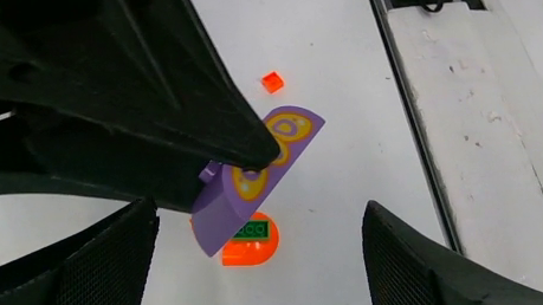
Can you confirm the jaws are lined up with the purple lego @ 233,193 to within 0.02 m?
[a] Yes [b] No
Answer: a
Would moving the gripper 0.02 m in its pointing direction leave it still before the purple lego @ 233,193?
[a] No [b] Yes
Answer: a
